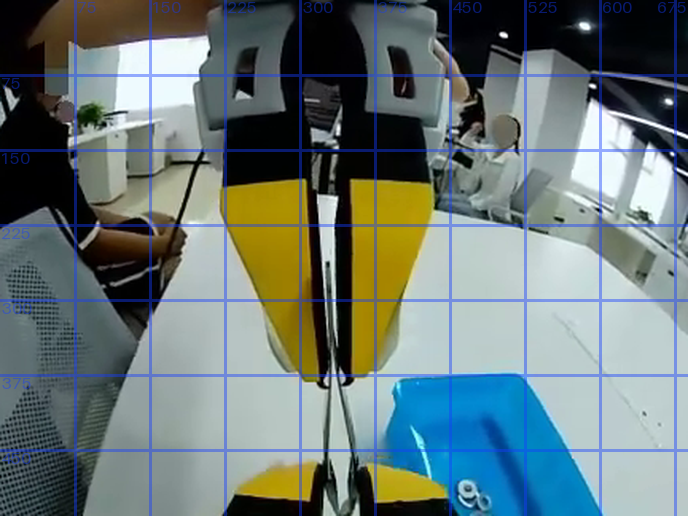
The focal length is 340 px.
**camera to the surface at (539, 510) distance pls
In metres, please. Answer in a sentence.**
It's about 0.17 meters away.

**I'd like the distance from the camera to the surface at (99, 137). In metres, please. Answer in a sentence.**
It's 2.46 meters away.

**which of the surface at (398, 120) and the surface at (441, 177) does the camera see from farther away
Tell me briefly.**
Probably the surface at (441, 177).

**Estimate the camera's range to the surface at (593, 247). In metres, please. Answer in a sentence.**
I'd estimate 2.48 meters.

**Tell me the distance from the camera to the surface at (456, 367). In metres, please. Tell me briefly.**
0.32 meters.

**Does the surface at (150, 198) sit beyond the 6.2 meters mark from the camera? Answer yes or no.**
No.

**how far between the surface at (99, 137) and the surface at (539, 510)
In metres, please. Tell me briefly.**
About 3.65 meters.

